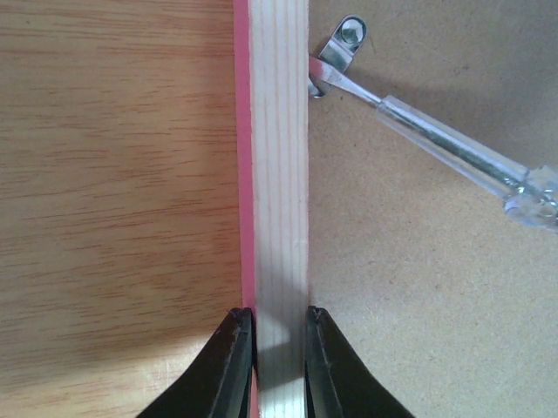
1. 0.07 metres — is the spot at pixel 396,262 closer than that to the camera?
Nope.
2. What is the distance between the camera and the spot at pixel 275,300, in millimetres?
80 millimetres.
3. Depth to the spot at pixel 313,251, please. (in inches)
3.8 inches.
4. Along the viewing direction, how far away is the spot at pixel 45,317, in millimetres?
90 millimetres.
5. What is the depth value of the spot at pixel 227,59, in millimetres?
92 millimetres.
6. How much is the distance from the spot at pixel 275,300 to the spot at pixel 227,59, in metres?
0.064 metres.
